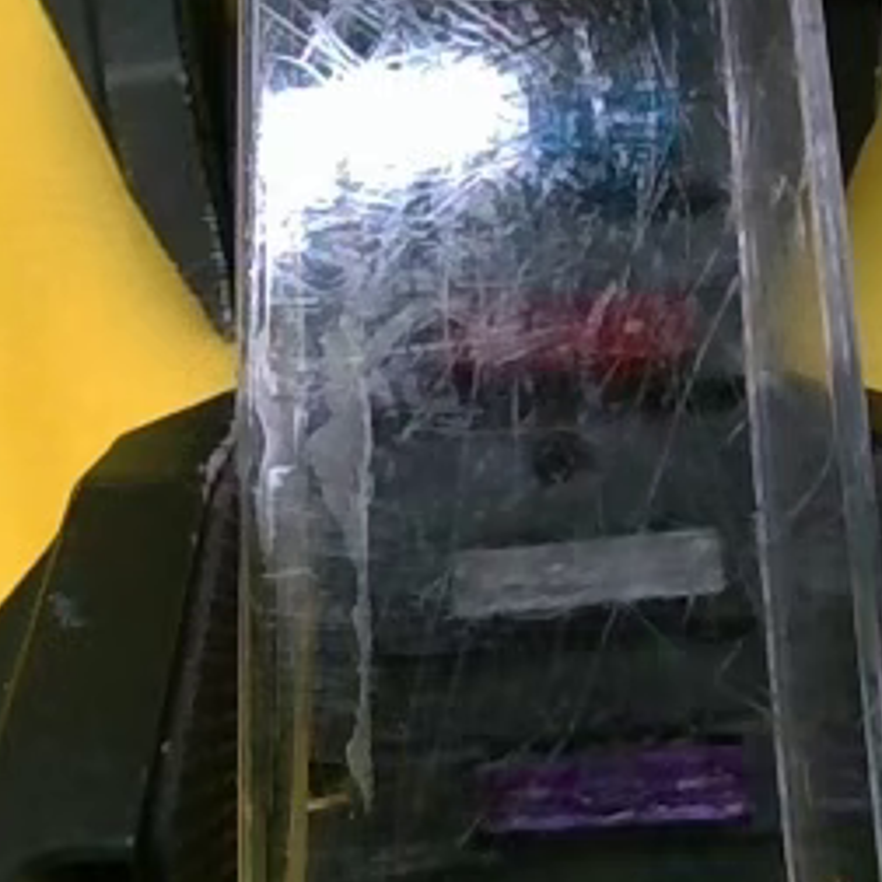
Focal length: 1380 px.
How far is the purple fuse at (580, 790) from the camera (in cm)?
8.4
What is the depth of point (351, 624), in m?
0.09
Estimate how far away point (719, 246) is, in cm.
9.1
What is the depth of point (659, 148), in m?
0.09
